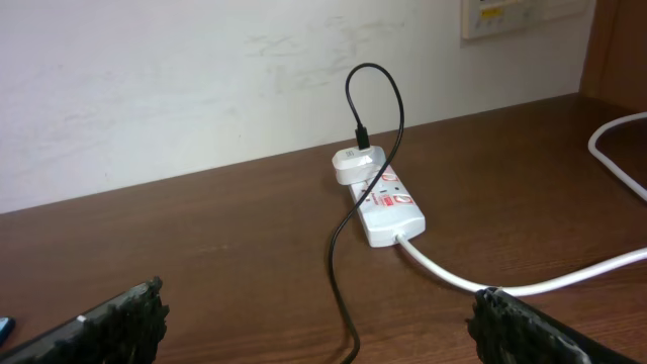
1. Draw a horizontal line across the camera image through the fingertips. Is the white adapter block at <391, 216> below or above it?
above
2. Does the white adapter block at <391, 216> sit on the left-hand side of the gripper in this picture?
no
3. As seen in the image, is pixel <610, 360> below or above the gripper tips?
below
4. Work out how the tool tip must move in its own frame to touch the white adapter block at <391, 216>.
right by 3.0in; down by 4.5in; forward by 9.4in
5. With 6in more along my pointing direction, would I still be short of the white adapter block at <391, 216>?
yes
